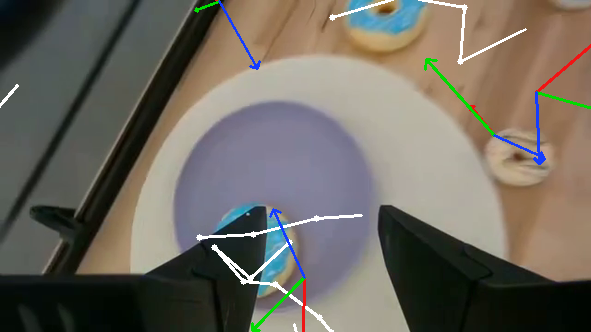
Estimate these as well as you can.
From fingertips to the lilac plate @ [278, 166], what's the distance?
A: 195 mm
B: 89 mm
A
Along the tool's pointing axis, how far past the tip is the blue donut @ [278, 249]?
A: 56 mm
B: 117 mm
B
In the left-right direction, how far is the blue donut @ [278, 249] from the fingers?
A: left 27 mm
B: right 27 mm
A
